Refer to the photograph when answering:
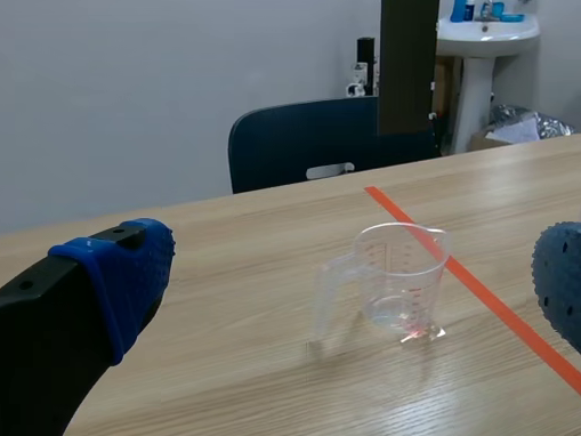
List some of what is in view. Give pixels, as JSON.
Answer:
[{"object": "clear beaker", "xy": [398, 280]}]

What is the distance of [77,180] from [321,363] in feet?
2.851

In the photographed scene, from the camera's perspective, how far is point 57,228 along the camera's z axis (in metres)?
0.692

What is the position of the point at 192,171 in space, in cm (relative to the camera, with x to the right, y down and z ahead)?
(-29.4, -13.8, 137.8)

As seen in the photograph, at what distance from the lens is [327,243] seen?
60.5cm

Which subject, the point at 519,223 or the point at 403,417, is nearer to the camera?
the point at 403,417

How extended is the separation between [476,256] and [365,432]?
11.63 inches

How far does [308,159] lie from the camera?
96.0cm

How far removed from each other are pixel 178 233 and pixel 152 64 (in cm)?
68.9

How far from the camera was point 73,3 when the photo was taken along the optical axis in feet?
3.230

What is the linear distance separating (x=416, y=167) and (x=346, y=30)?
1330 mm

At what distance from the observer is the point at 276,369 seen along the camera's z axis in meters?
0.418

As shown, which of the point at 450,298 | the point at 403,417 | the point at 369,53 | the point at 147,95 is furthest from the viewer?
the point at 369,53

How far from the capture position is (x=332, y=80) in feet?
6.447

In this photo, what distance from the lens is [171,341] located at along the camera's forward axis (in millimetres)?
462

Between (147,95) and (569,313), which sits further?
(147,95)

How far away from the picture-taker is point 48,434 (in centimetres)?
7.6

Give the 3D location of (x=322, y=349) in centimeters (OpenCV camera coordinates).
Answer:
(3.2, 13.0, 43.6)
